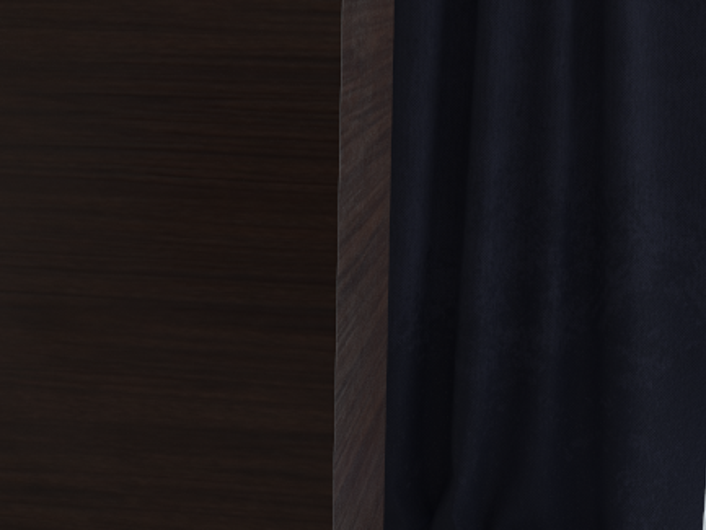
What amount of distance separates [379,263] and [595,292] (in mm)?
1402

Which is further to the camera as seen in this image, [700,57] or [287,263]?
[700,57]

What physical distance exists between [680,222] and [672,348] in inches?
11.0

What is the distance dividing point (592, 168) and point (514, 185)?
0.18 metres

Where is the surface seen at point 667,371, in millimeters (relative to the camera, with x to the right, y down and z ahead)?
(692, 228, 3239)

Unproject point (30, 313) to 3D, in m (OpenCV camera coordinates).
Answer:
(-0.37, 0.05, 1.67)

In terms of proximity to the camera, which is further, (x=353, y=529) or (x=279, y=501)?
(x=353, y=529)

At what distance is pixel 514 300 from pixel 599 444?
0.37 meters

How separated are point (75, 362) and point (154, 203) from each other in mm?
208

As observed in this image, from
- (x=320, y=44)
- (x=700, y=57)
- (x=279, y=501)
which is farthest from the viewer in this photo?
(x=700, y=57)

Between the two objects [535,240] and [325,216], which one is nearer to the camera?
[325,216]

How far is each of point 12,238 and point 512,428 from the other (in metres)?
1.88

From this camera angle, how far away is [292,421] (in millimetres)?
1650

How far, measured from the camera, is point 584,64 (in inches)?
125

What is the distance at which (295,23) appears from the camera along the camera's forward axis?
5.11 feet

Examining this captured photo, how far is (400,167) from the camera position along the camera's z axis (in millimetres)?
3177

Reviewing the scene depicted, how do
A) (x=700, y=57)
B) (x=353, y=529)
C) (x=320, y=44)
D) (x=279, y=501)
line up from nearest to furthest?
(x=320, y=44) → (x=279, y=501) → (x=353, y=529) → (x=700, y=57)

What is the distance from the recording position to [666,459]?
3.28 metres

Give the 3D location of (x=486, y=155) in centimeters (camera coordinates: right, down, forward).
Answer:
(29, -24, 315)

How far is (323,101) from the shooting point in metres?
1.57

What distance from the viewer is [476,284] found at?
10.5ft

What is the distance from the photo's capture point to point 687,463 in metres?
3.29

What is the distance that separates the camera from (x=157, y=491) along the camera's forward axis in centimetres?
169
